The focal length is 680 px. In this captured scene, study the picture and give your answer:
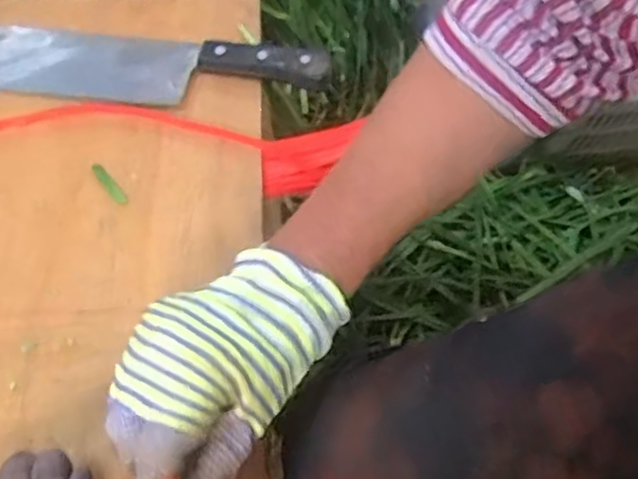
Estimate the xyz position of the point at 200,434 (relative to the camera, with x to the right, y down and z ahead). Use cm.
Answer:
(-4.9, 8.1, 28.3)

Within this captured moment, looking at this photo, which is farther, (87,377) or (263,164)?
(263,164)

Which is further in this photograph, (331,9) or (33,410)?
(331,9)

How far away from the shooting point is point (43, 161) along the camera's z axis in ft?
1.51

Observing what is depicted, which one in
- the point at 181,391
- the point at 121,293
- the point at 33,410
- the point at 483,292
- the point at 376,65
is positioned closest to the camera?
the point at 181,391

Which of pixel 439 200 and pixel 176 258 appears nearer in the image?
pixel 439 200

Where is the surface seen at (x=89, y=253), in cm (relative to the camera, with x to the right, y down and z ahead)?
(-14.8, 0.9, 42.9)

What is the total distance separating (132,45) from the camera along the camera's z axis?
521 millimetres

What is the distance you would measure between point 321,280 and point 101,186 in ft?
0.67

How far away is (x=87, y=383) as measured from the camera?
0.38 metres

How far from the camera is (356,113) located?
84.4 cm

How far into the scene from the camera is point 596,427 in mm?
330

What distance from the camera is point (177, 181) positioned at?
0.46m

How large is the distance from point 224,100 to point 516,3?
247 mm

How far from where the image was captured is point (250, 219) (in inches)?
17.39

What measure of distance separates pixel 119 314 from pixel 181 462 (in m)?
0.14

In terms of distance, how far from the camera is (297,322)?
0.33 m

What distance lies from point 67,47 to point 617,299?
418 millimetres

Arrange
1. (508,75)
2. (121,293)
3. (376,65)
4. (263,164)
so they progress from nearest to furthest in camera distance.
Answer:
(508,75) < (121,293) < (263,164) < (376,65)

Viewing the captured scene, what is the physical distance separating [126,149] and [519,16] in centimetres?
27.8

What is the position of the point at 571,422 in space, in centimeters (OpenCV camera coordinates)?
(11.7, 8.5, 33.1)

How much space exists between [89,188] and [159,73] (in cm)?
11.2

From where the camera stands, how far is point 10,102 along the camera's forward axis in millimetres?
478
